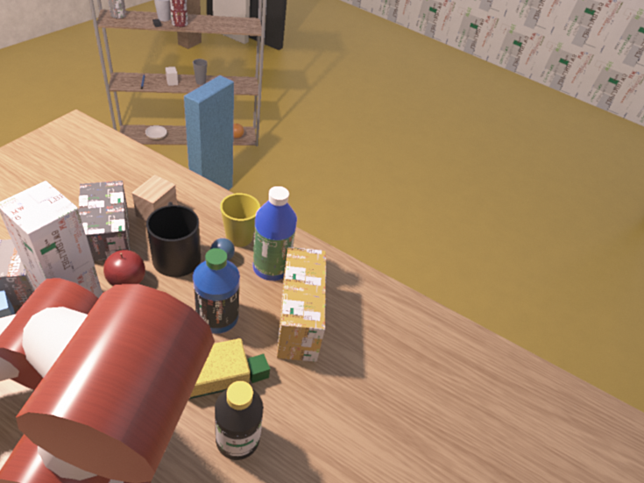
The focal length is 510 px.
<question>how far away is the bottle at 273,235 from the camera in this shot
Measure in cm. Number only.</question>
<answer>80</answer>
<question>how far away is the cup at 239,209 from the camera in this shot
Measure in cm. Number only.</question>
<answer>93</answer>
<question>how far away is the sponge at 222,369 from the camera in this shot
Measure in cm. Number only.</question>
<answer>71</answer>
